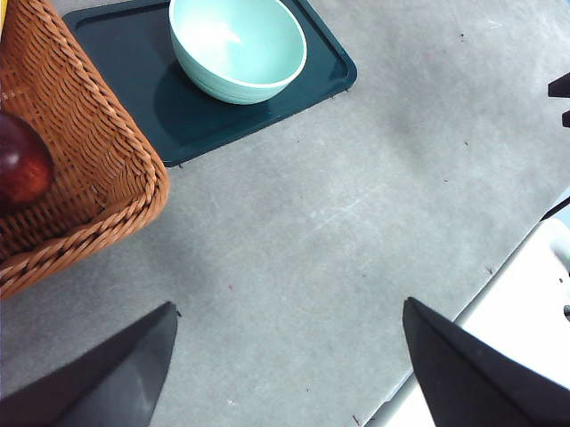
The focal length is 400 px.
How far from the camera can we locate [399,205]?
41.7 cm

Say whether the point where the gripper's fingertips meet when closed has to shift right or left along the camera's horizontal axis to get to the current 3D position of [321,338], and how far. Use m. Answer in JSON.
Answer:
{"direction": "right", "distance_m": 0.024}

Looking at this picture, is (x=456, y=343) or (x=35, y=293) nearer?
(x=456, y=343)

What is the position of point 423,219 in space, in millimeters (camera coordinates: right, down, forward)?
(137, 5, 422)

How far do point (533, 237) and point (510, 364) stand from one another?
0.461 m

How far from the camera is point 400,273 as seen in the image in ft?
1.262

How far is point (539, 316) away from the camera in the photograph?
432 mm

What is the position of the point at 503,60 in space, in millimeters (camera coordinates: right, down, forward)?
(316, -230, 606)

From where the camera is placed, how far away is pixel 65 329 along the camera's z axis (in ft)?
0.870

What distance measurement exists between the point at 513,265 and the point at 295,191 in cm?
26.2

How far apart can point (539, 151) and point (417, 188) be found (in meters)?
0.237

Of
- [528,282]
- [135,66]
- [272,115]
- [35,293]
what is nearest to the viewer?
[35,293]

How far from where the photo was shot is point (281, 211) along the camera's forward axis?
361 millimetres

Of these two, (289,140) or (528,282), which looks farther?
(528,282)

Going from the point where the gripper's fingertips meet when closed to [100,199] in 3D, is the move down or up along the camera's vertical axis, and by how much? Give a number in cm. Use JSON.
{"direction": "up", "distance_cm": 4.0}

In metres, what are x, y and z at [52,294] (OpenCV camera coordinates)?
(-0.159, 0.054, 0.270)

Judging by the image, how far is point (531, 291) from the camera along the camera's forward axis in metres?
0.441

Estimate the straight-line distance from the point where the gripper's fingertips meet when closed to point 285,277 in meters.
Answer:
0.216

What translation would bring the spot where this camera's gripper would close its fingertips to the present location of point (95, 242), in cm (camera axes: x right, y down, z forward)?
(-11.5, -1.3, 11.2)

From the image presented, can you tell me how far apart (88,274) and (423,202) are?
0.323m

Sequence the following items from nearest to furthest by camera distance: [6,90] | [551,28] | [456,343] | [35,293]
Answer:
[456,343], [35,293], [6,90], [551,28]

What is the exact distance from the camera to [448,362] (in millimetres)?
92

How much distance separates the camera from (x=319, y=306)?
340mm

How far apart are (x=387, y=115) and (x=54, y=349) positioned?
1.268 feet

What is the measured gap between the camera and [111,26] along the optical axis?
1.195 ft

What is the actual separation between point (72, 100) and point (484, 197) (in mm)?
426

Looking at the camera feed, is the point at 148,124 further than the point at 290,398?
Yes
